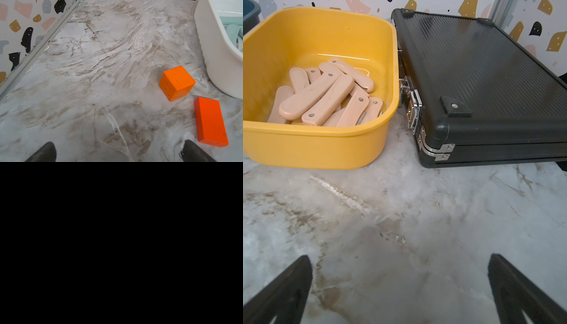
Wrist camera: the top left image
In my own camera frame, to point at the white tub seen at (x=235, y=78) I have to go up.
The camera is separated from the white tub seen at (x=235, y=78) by 0.15 m.
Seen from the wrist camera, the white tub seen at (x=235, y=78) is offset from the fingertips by 0.14 m right.
